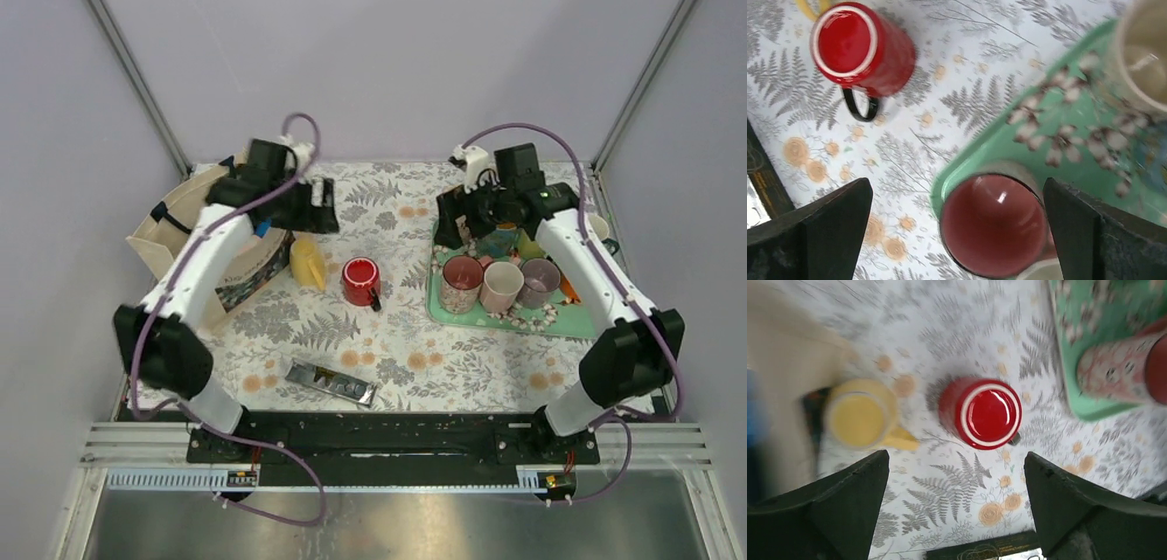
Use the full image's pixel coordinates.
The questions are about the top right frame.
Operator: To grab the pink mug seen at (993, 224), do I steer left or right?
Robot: right
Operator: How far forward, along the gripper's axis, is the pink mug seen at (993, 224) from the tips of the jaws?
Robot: 4.0 cm
